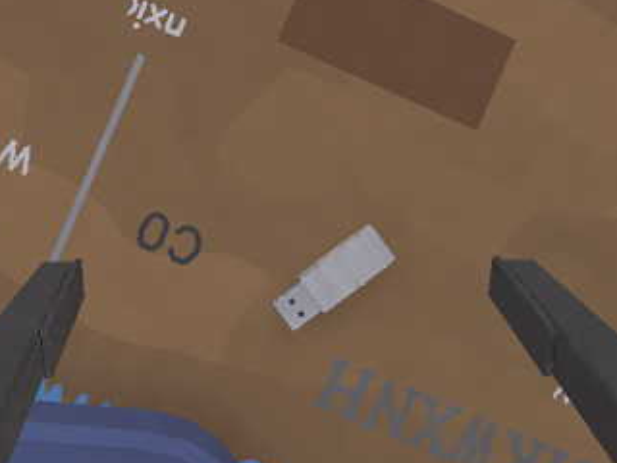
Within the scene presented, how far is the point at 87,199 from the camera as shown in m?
0.235

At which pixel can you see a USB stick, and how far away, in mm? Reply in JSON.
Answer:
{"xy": [334, 276], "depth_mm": 247}

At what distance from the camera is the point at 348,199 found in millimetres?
252

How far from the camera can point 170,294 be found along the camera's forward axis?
244 millimetres

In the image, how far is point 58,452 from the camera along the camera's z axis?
24.1cm

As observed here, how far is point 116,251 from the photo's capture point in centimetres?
23.9

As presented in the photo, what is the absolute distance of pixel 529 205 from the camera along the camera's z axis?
0.264 meters

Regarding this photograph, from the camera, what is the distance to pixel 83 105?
231mm
